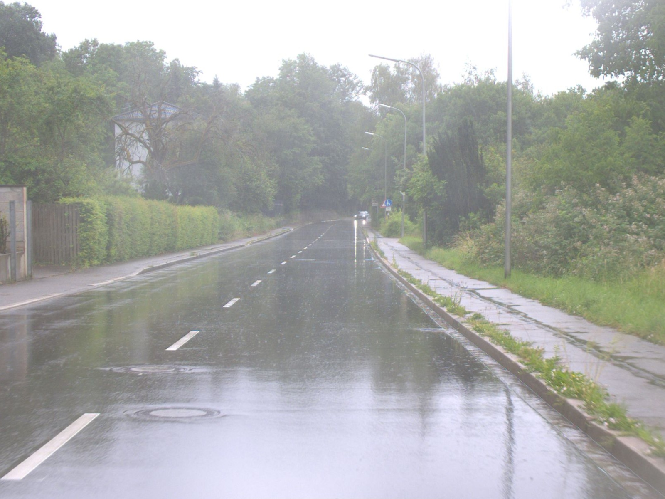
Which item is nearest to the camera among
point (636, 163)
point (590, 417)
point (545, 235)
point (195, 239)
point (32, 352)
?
point (590, 417)

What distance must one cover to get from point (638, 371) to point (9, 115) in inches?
1374

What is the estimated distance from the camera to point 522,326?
1945 centimetres

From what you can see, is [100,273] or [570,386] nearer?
[570,386]

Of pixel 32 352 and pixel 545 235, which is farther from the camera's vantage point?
pixel 32 352

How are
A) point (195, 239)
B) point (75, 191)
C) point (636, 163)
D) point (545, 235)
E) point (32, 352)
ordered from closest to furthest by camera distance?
point (636, 163)
point (545, 235)
point (32, 352)
point (75, 191)
point (195, 239)

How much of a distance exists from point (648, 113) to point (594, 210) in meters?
5.58

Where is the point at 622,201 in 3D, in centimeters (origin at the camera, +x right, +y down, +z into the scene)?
(631, -104, 3098)

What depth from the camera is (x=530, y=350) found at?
15209mm

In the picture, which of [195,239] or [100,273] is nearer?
[100,273]

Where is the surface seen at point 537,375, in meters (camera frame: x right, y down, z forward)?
(1.93, 1.17, 13.40)

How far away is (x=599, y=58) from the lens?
39.4 meters

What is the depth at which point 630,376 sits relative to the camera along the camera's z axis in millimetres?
12997

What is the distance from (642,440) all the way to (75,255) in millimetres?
36649

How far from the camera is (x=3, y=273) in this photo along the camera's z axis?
110ft

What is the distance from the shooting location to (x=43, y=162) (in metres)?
45.5

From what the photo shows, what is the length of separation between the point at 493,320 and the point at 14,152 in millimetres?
27971

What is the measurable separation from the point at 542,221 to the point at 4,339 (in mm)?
14039

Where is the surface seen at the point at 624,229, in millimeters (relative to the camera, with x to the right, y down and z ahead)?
(6251, -425, 30539)

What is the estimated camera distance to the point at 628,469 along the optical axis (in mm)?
9263

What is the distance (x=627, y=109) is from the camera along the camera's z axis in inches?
1529

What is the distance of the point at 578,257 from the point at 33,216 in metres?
14.4

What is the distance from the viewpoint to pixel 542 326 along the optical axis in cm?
1946
